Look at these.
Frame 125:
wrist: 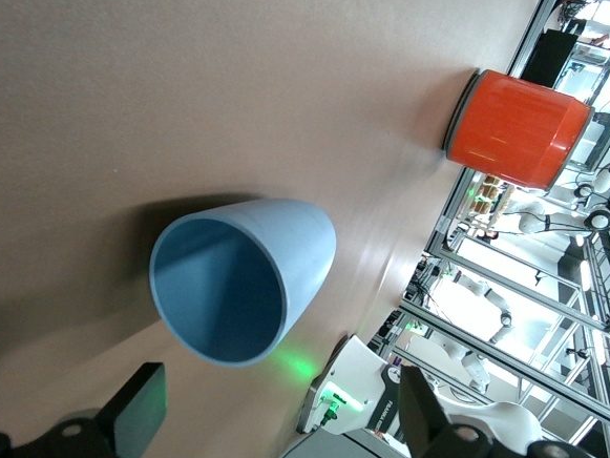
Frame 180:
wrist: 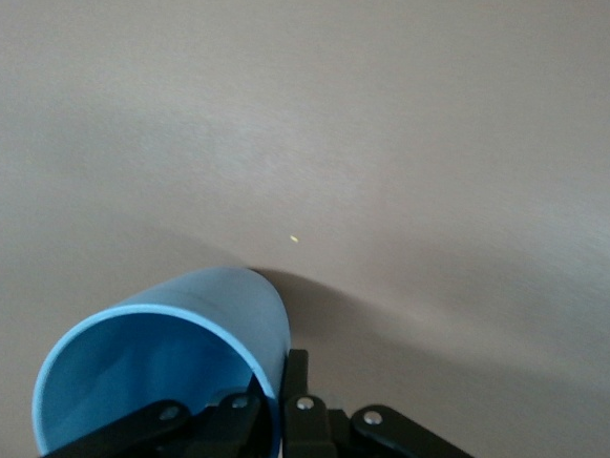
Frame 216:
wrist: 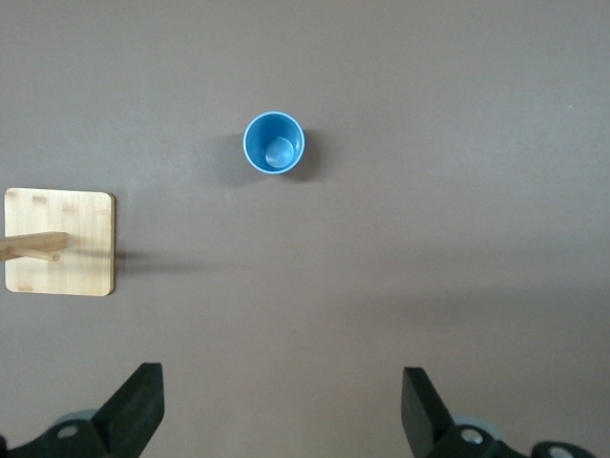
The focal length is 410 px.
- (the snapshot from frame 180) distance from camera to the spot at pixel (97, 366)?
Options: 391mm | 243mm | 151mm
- 151mm
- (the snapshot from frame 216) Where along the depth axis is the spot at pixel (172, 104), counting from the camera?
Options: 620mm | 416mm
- 620mm
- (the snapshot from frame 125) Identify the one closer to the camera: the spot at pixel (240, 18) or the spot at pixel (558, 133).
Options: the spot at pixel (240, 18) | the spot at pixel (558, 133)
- the spot at pixel (240, 18)
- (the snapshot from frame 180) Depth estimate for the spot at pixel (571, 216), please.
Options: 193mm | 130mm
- 193mm
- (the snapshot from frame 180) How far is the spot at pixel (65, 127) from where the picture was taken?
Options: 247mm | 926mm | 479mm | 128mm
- 247mm
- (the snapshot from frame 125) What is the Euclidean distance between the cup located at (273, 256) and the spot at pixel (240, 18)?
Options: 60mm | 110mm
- 110mm
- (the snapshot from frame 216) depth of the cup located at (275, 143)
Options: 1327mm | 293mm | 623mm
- 623mm
